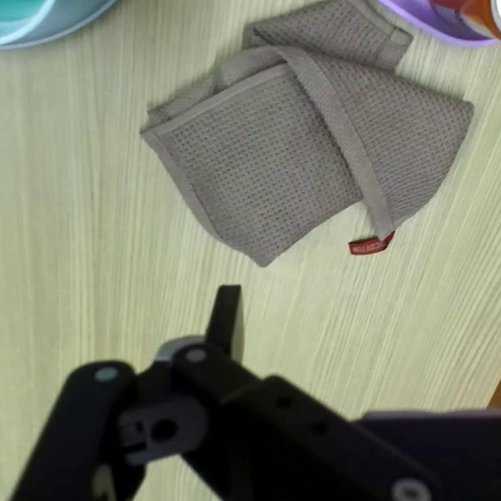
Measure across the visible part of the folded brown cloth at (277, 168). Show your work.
Actual size ≈ 18.9 cm
Opposite edges: (206, 231), (396, 67)
Apparent size = √((396 − 206)² + (231 − 67)²) = 251 px
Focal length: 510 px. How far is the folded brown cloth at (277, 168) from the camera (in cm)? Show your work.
Depth = focal length × actual size ÷ apparent size = 510 × 18.9 ÷ 251 = 38.4 cm
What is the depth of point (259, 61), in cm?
35.5
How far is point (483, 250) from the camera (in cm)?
45.4
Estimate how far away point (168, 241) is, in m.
0.43
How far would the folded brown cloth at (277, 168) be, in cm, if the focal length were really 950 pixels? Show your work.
Depth = focal length × actual size ÷ apparent size = 950 × 18.9 ÷ 251 = 71.5 cm
